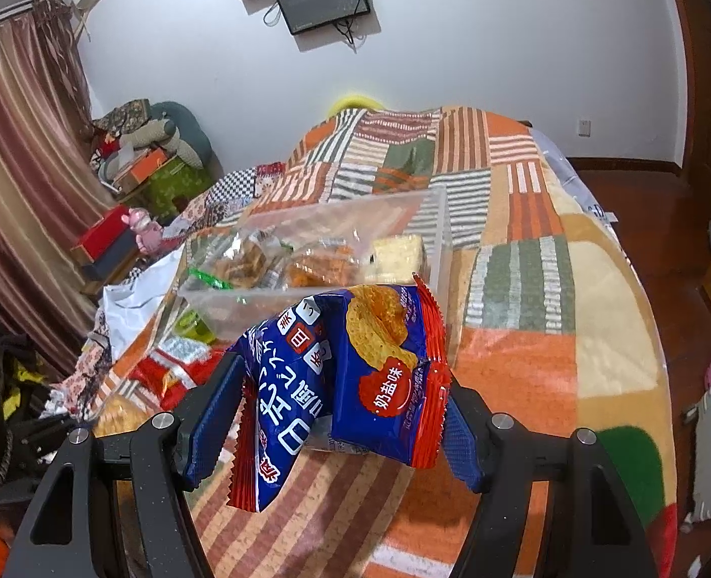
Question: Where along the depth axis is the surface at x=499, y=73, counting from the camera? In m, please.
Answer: 1.120 meters

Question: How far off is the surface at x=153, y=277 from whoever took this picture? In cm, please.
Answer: 76.1 centimeters

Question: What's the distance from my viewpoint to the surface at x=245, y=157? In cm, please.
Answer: 166.8 centimeters

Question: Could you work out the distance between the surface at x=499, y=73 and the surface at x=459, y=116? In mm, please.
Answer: 903 millimeters

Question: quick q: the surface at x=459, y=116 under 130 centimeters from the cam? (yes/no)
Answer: yes

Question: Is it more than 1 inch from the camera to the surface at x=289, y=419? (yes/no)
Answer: yes

